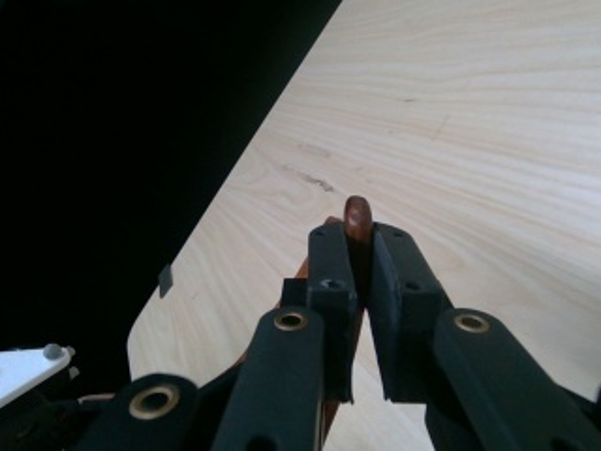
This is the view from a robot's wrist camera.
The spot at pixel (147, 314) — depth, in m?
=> 0.467 m.
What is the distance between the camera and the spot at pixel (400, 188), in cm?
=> Looks like 24.8 cm.
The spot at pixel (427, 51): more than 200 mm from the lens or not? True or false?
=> True
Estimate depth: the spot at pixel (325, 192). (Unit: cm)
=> The spot at pixel (325, 192) sits about 30.9 cm away.
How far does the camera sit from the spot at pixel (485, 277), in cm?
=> The spot at pixel (485, 277) sits about 18.0 cm away.
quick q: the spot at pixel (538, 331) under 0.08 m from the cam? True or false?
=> False
